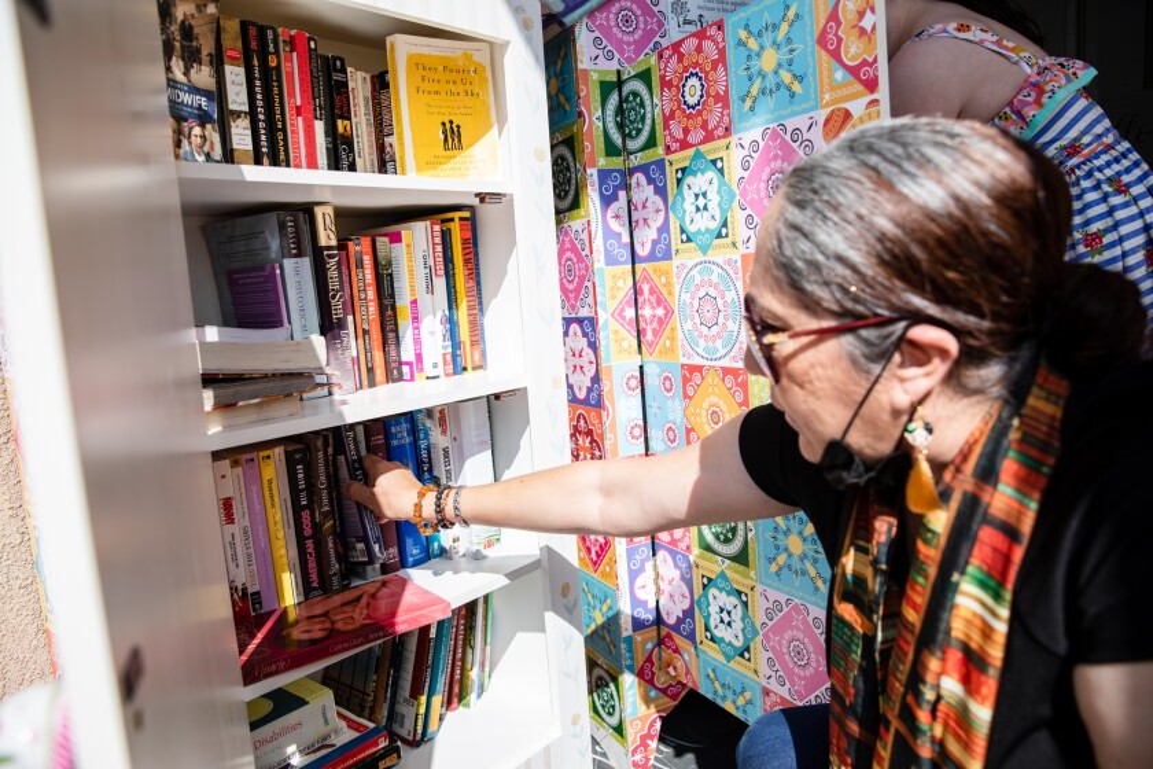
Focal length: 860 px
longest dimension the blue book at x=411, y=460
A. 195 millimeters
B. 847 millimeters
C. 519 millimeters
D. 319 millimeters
A

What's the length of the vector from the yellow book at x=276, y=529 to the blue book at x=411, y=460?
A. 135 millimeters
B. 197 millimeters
B

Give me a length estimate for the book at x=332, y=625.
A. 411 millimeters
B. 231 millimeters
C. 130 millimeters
B

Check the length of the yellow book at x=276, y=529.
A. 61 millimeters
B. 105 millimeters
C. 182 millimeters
C

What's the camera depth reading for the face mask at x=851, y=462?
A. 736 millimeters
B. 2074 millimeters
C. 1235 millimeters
A

